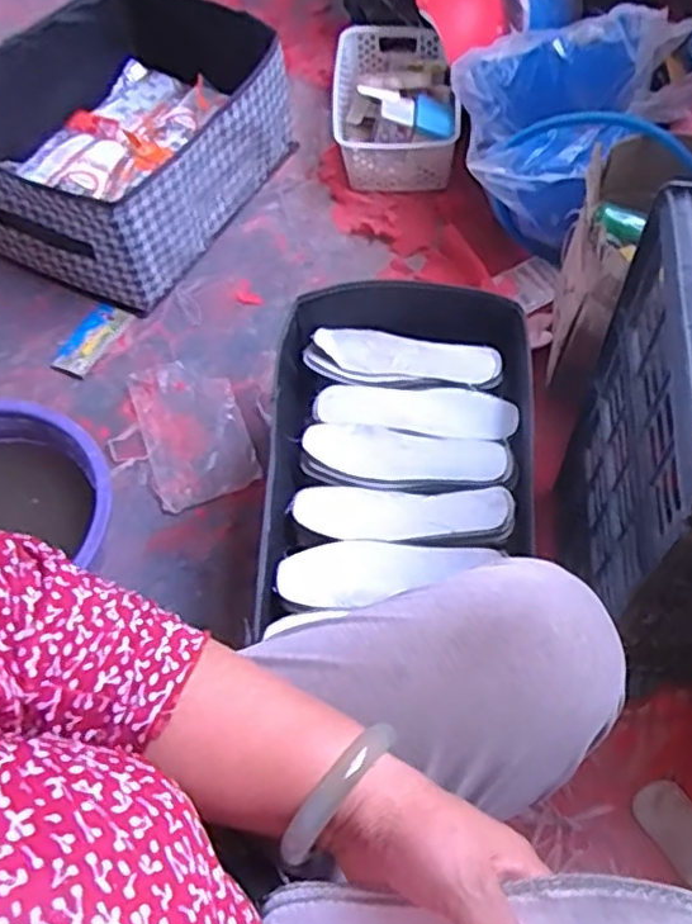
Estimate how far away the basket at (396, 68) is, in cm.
121.6
